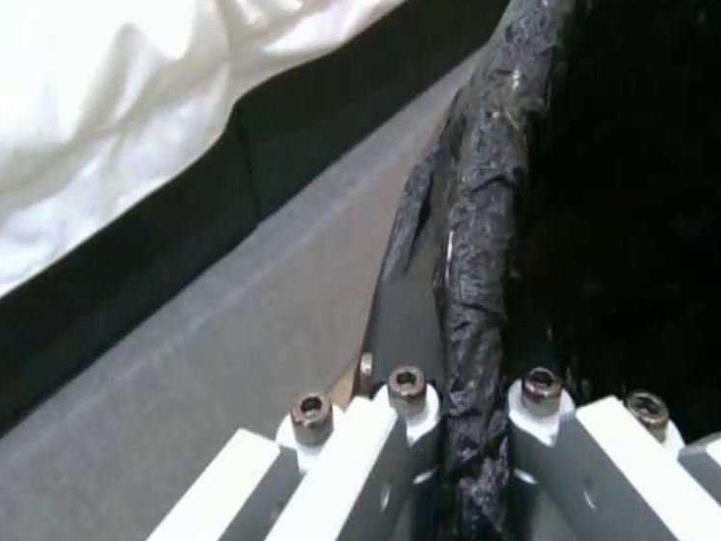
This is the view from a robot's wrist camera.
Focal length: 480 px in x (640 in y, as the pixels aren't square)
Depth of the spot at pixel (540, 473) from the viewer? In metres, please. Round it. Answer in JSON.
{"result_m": 0.08}
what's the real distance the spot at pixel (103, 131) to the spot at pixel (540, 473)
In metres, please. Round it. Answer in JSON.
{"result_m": 0.28}
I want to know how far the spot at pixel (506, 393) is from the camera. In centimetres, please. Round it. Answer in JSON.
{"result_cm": 9}
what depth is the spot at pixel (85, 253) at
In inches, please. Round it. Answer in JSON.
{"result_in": 13}
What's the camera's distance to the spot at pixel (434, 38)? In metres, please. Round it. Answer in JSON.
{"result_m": 0.58}
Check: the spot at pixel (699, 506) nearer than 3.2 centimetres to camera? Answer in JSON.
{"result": false}
